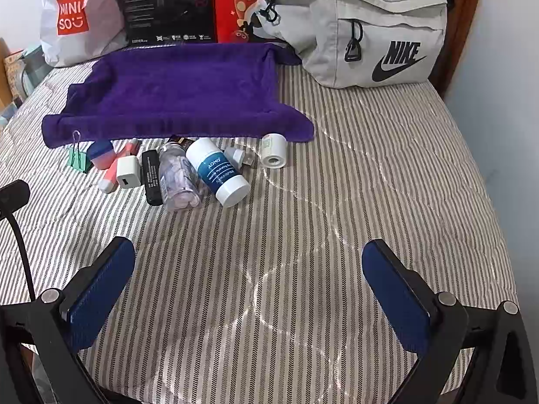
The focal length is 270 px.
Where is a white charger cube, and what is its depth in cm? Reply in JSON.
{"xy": [127, 172], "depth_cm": 28.2}
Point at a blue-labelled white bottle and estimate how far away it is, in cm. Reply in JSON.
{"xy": [218, 174], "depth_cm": 26.8}
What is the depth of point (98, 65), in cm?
43.0
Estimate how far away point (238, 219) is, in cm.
27.3
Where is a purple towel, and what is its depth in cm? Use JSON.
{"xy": [174, 89], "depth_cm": 41.7}
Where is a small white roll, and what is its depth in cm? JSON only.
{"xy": [273, 151], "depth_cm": 30.0}
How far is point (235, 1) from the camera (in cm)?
43.7
